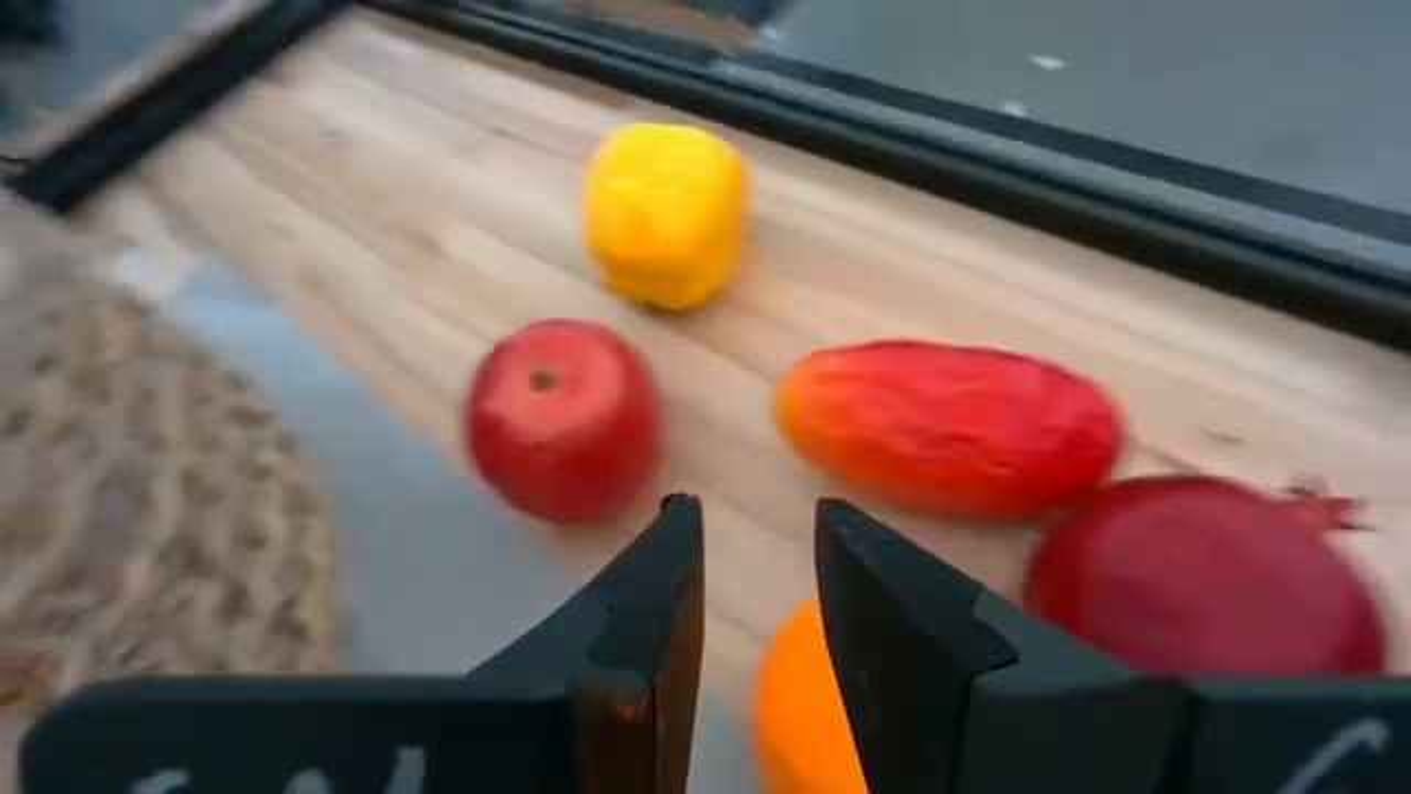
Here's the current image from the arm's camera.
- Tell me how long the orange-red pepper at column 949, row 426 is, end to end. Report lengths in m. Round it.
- 0.11 metres.
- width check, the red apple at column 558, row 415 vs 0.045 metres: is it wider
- Yes.
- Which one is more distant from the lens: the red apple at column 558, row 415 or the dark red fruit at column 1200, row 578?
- The red apple.
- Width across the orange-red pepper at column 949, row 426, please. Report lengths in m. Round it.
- 0.06 metres.
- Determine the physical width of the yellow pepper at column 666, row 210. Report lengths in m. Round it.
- 0.07 metres.
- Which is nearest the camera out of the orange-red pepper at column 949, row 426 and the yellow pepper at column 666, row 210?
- The orange-red pepper.
